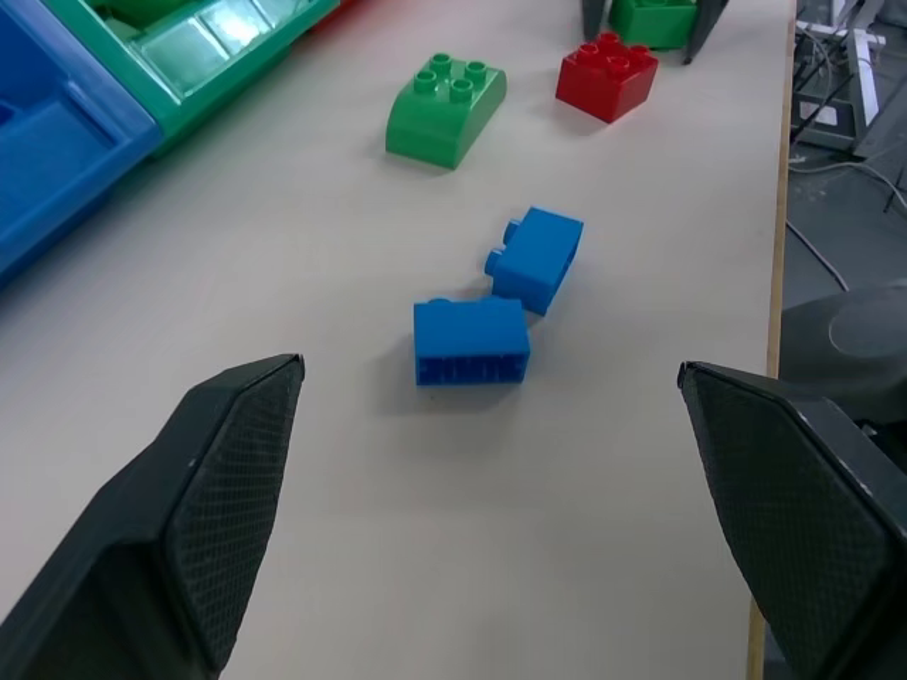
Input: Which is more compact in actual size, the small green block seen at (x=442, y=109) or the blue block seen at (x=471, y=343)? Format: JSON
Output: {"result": "blue block"}
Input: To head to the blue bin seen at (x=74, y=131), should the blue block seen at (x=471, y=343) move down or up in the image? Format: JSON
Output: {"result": "up"}
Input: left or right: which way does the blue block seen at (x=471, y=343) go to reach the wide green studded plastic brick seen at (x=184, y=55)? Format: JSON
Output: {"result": "left"}
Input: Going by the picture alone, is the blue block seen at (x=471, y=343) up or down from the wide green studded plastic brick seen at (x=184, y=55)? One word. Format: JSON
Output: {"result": "down"}
